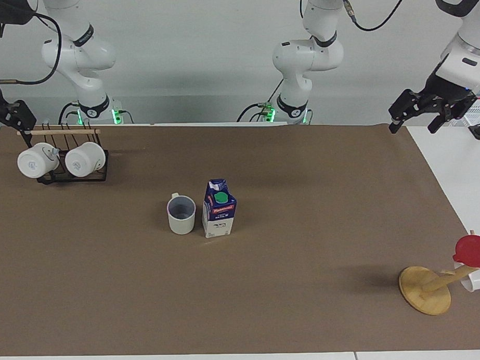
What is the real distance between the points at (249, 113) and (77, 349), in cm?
113.1
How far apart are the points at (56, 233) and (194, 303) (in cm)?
46.4
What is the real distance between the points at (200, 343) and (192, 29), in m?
1.395
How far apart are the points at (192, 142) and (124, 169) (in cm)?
27.6
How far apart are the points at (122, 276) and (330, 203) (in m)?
0.689
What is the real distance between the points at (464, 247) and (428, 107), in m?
0.304
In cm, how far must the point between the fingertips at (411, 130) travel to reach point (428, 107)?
8.8
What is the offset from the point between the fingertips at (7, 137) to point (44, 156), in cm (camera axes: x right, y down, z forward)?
-4.5, 1.6, 26.3
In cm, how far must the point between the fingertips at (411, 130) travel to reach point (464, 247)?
26.9
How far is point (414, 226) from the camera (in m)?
1.005
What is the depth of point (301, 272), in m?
0.909
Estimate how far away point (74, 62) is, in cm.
109.6
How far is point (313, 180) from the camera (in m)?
1.097
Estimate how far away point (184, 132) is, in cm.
122.8
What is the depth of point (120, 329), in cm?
81.2
